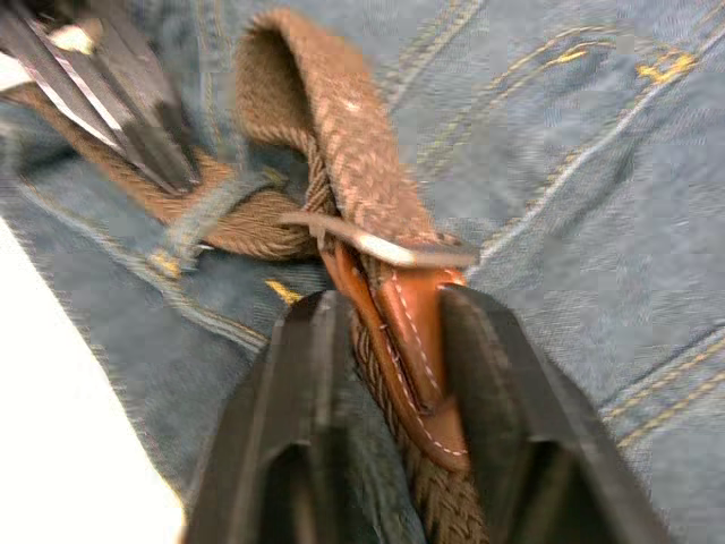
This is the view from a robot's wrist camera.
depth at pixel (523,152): 0.148 meters.
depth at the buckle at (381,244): 0.089 meters.
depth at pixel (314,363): 0.070 meters.
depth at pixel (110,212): 0.152 meters.
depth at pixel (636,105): 0.150 meters.
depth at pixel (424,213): 0.113 meters.
